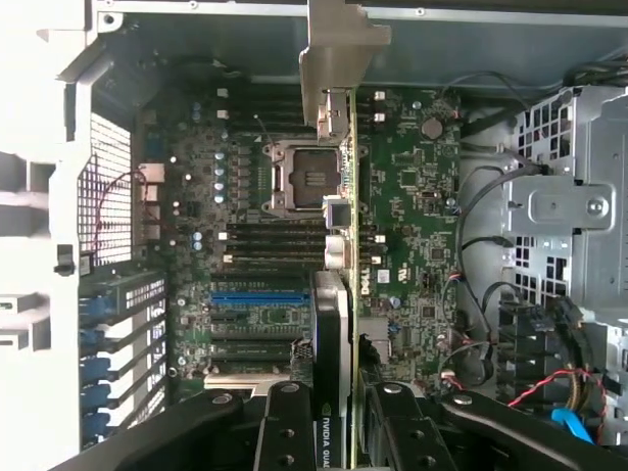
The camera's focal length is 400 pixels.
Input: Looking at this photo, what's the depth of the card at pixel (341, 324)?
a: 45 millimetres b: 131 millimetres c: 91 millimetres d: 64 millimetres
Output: b
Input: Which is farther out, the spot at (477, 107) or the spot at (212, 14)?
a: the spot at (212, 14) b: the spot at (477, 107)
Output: b
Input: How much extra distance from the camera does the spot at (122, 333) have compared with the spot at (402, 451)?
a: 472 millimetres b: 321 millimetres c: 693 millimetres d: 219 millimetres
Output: d
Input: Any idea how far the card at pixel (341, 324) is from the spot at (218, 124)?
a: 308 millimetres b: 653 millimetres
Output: a
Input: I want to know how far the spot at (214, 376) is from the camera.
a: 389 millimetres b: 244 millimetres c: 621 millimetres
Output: a
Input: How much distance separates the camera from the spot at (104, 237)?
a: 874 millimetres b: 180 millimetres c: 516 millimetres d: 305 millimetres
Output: d
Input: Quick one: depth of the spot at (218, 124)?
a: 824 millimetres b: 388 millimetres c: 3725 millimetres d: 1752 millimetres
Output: b
